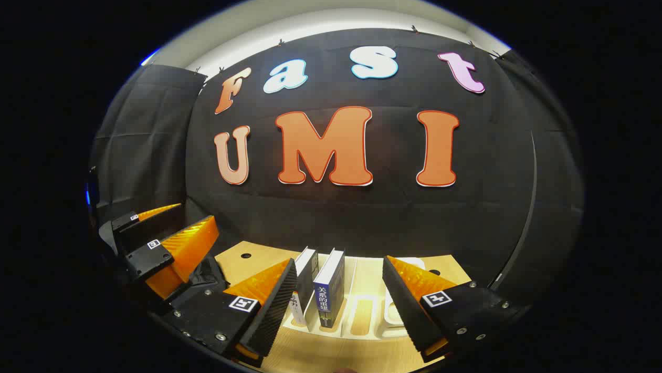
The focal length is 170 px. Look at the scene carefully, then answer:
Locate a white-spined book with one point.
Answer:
(304, 284)

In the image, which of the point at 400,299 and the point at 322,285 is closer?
the point at 400,299

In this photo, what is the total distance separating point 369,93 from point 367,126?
5.88 inches

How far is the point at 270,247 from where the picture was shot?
2.658 ft

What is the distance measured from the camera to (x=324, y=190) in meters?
0.64

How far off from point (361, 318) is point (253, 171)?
2.479 ft

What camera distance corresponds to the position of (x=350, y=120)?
0.54m

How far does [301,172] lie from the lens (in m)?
0.64

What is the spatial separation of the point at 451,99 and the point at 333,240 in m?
0.82

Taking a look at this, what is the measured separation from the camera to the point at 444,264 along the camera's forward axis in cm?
53.4

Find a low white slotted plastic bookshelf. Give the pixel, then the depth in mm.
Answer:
(363, 318), 320 mm

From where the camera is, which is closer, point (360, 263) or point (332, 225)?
point (360, 263)

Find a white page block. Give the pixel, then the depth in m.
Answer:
(331, 266), 0.317 m

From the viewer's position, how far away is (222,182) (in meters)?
0.78

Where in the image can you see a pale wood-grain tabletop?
(290, 360)

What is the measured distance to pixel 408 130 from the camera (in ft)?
1.65

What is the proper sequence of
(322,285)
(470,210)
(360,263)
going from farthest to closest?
(470,210) → (360,263) → (322,285)

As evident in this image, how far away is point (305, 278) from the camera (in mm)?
313

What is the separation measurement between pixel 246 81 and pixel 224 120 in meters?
0.25

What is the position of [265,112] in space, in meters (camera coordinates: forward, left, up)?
(0.625, 0.280, 0.364)

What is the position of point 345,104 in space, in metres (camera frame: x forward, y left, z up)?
(0.538, -0.051, 0.334)
